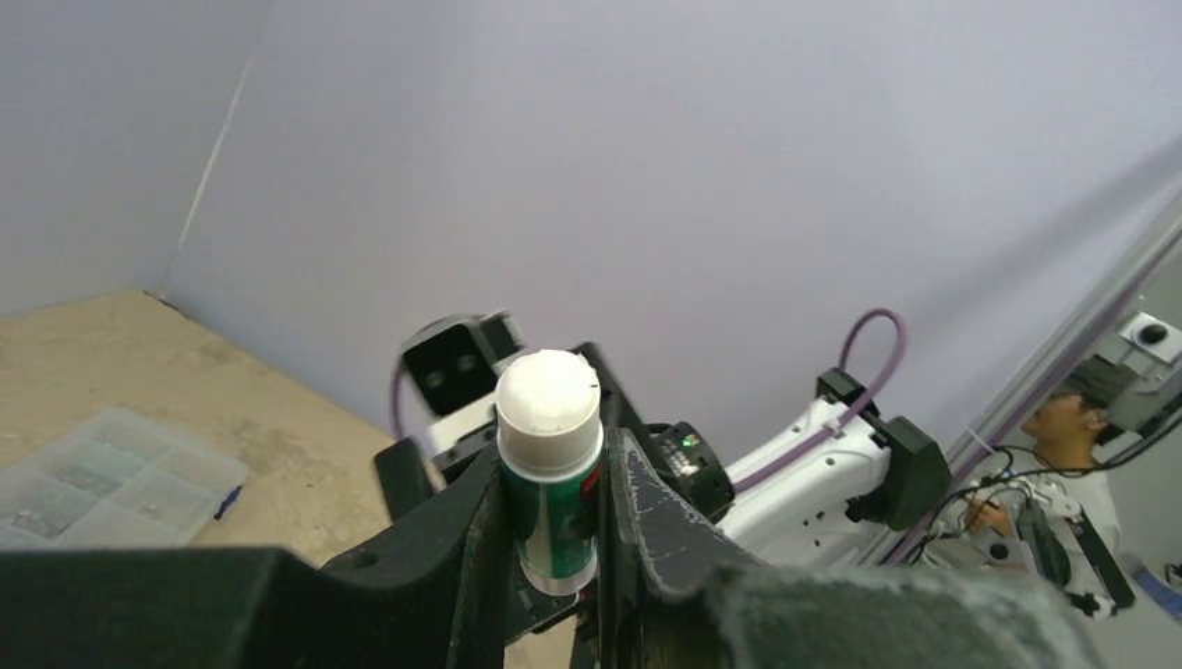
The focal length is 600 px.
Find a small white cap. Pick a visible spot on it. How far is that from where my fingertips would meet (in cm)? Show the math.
Where the fingertips would meet: pixel (567, 438), depth ≈ 14.8 cm
Small white cap: pixel (548, 386), depth ≈ 10.2 cm
Ahead = object depth - fingertip depth = 10.2 - 14.8 = -4.6 cm
Right of the fingertips ≈ -0.1 cm
Down from the fingertips ≈ -1.6 cm
Distance = sqrt(ahead^2 + right^2 + down^2) = sqrt((-4.6)^2 + (-0.1)^2 + (-1.6)^2) = 4.9 cm
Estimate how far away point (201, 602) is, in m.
0.032
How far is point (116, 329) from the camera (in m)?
0.694
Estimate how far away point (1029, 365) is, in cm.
74.1
